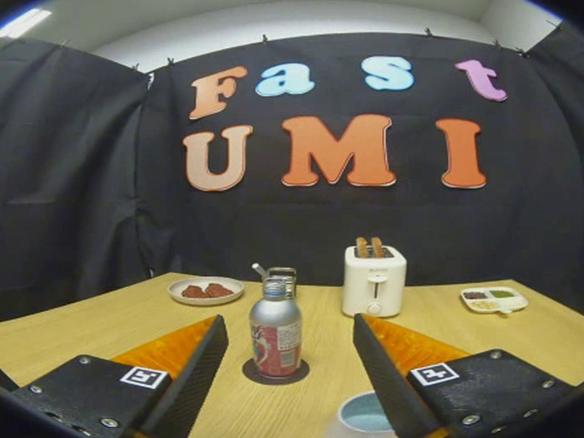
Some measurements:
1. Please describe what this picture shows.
A gripper with orange fingers faces a light wooden table holding a metallic bottle, a toaster with bread, a plate of brown food and a divided dish, with colourful letters reading "Fast UMI" on a black curtain behind.
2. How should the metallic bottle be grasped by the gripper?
Around its body, keeping it upright.
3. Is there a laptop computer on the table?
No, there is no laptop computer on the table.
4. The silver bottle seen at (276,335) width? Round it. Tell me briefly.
Close to 3 inches.
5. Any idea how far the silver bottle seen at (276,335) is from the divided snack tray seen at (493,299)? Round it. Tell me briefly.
I'd say 23 inches.
